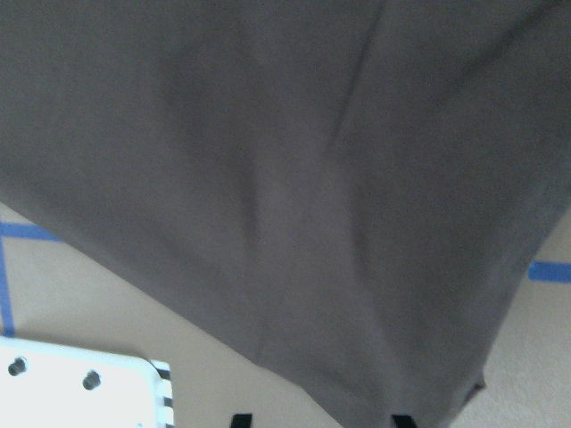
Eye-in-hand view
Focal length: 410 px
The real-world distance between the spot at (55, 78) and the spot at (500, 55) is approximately 10.2 inches.
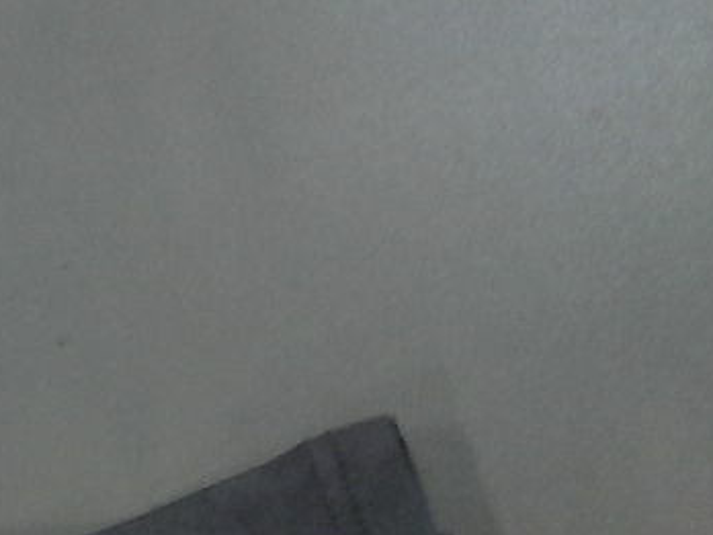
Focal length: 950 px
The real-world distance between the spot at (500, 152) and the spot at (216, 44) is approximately 3.4 inches.
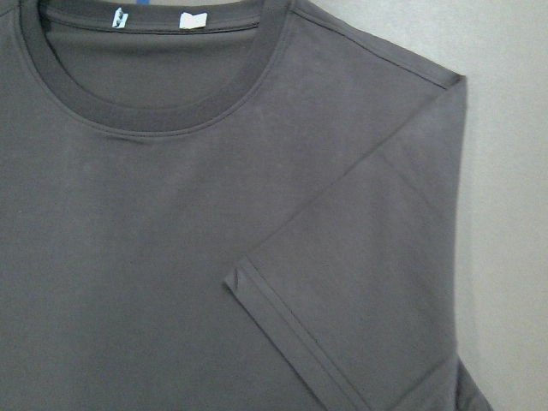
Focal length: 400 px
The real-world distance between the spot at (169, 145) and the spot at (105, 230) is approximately 2.9 inches.
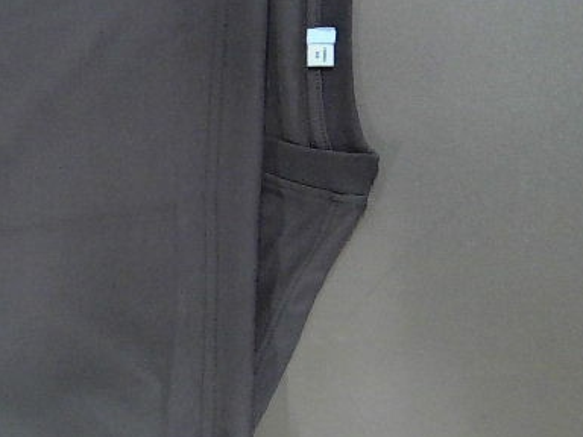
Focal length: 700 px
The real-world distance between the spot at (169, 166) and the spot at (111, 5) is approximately 3.7 inches.
